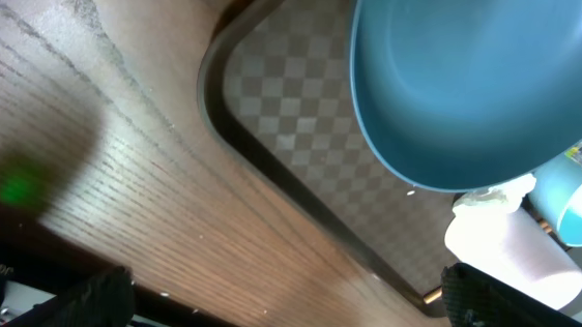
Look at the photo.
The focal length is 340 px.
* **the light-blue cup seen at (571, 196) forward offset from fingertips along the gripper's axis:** 5.8 in
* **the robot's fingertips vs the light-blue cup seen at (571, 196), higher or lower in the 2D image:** Lower
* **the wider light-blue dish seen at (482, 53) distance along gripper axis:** 6.2 in
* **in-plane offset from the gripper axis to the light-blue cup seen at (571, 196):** 8.7 in right, 2.4 in down
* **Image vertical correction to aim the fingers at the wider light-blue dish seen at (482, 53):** Up
